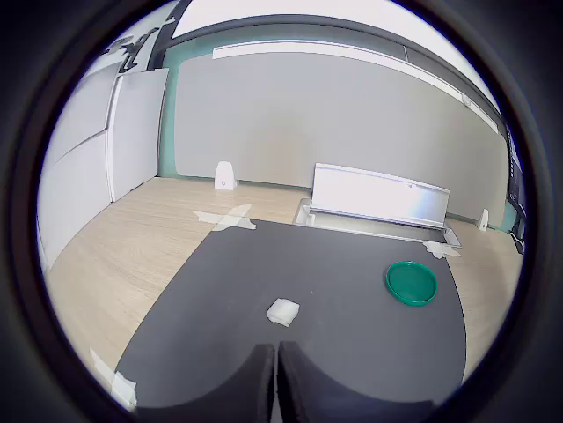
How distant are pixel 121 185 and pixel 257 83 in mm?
404

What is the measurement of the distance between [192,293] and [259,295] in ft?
0.254

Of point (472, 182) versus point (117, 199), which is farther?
point (117, 199)

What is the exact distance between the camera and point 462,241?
0.369 metres

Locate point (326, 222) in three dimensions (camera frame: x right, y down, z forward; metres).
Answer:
(0.074, 0.007, 0.433)

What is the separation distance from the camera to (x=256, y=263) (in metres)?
0.314

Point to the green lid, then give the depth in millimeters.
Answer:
(411, 282), 278 millimeters

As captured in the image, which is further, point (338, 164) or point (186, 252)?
point (338, 164)

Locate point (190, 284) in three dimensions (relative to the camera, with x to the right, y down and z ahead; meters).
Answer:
(-0.111, 0.078, 0.268)

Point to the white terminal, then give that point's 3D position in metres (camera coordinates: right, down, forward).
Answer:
(281, 310), at (-0.002, 0.091, 0.234)

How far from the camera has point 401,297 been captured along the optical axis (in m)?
0.250

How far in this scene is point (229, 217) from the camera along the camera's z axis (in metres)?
0.422

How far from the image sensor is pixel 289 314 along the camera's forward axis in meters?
0.230

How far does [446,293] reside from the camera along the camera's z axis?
24.8 cm

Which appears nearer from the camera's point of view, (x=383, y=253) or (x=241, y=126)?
(x=383, y=253)

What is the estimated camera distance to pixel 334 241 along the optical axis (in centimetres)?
36.4

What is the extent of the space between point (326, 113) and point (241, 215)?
0.800 feet

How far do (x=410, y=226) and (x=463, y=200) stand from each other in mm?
187

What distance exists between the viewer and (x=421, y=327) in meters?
0.206
